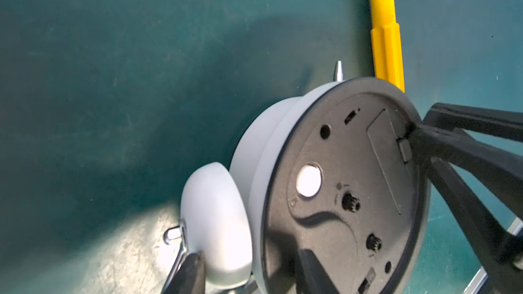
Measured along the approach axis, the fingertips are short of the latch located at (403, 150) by 4.8 cm.
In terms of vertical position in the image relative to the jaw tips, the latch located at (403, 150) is further up.
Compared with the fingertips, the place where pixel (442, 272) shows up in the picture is lower.
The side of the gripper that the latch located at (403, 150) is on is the right.
